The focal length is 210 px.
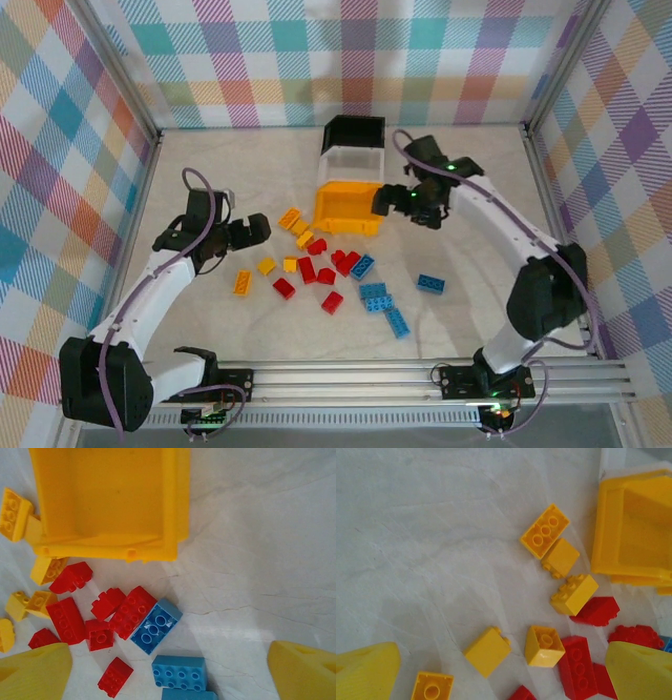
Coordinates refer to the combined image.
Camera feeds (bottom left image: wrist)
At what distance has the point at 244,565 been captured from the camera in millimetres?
206

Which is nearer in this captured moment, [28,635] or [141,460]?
[141,460]

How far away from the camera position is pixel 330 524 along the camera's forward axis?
0.573ft

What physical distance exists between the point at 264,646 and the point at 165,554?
0.514 ft

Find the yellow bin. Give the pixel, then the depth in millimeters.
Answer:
(176, 500), 141 millimeters

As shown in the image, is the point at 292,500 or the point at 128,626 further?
the point at 128,626

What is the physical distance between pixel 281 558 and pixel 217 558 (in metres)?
0.06

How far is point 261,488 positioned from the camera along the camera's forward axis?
185 millimetres

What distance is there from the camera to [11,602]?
12.63 inches

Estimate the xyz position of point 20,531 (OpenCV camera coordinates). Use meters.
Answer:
(-0.194, -0.058, 0.272)

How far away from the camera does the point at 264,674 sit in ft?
0.74

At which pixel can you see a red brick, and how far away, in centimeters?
(131, 611), 24.3 centimeters

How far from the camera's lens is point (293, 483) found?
0.578 ft

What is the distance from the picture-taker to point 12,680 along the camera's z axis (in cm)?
6.1

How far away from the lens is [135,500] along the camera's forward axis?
0.22m

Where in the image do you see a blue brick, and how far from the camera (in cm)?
[155,625], 23.3 cm

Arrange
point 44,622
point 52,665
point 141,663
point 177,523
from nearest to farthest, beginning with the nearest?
1. point 52,665
2. point 177,523
3. point 141,663
4. point 44,622

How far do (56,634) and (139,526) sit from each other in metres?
0.23

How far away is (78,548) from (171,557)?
0.08 m

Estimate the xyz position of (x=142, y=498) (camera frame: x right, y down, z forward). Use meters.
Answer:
(-0.024, -0.082, 0.221)
